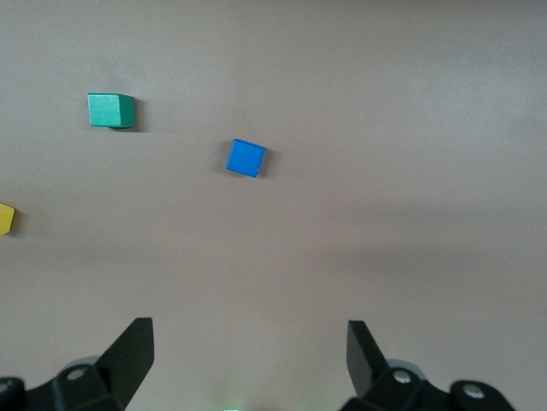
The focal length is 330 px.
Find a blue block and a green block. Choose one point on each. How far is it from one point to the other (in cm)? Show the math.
Blue block: at (247, 158), depth ~ 52.6 cm
Green block: at (110, 110), depth ~ 50.0 cm
Difference in the image plane ~ 21.8 cm
Depth difference = 52.6 - 50.0 = 2.6 cm
Distance = sqrt(difference in the image plane**2 + depth difference**2) = sqrt(21.8**2 + 2.6**2) = 22.0 cm
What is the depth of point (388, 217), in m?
0.593
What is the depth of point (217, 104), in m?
0.548
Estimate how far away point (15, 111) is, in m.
0.548
